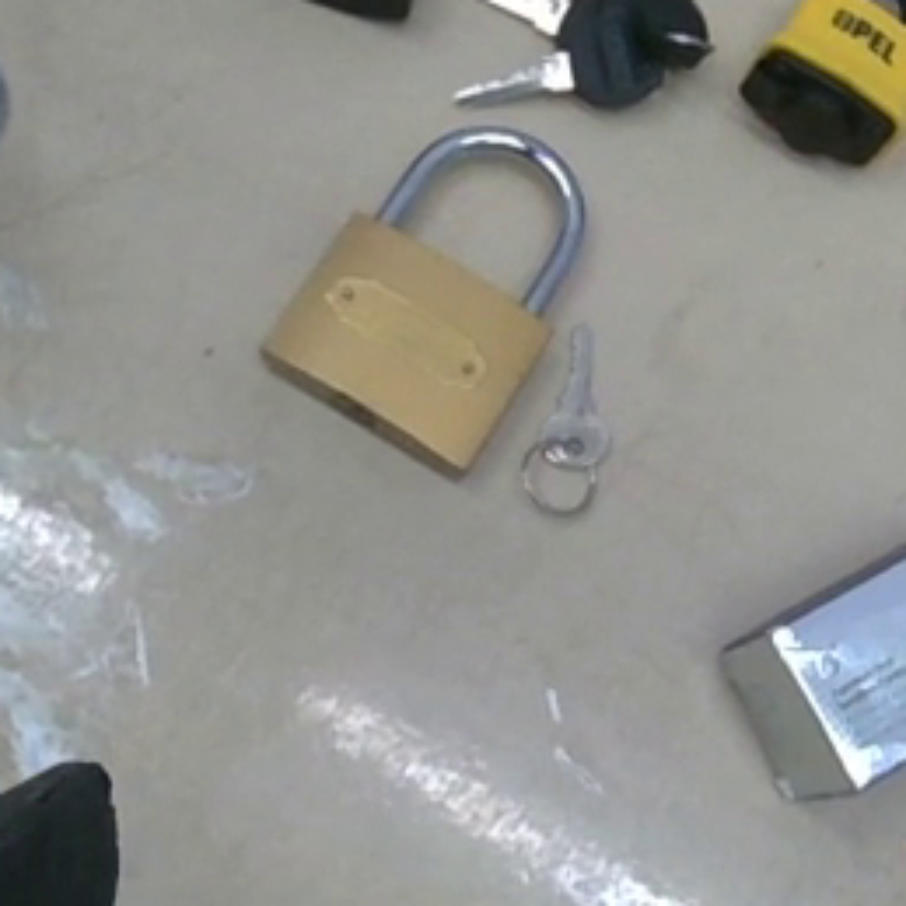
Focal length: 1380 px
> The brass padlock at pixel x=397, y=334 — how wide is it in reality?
0.065 meters
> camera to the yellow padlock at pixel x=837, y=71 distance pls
0.401 meters
